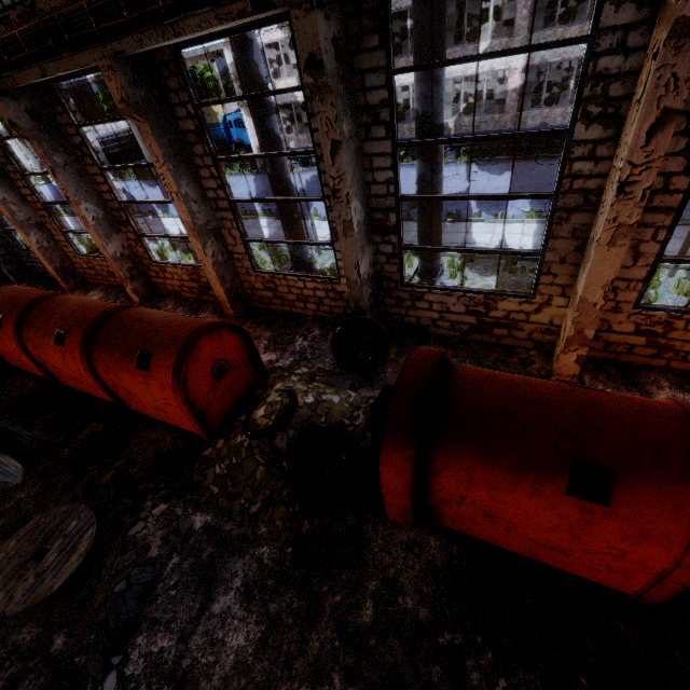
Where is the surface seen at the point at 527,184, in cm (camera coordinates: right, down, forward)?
(886, -776, 1672)

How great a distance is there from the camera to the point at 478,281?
11.2m

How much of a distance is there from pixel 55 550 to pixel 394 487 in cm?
539

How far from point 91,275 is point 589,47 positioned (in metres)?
17.1

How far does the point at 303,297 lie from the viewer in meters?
9.97

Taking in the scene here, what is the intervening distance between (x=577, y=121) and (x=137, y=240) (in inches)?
482

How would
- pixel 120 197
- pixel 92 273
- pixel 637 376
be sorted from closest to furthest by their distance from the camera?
pixel 637 376 → pixel 120 197 → pixel 92 273

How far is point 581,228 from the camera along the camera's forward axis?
596 centimetres

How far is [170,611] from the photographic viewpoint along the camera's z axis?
17.0 feet

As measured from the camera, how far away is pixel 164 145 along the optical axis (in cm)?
776

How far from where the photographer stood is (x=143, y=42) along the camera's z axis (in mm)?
6059

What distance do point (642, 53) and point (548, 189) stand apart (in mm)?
13224

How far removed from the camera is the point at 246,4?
5051 millimetres

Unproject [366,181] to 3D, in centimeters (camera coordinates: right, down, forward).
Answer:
(43, -332, 702)

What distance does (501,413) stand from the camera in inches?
171

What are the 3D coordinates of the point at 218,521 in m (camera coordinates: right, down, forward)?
(-2.25, 3.13, 6.13)

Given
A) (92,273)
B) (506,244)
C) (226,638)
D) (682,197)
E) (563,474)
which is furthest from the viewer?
(92,273)

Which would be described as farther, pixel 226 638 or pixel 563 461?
pixel 226 638

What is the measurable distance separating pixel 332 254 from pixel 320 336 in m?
5.94

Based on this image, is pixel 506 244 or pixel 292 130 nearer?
pixel 506 244

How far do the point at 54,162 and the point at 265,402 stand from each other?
930cm

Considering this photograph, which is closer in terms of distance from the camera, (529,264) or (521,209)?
(529,264)

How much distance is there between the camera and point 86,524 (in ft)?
18.5
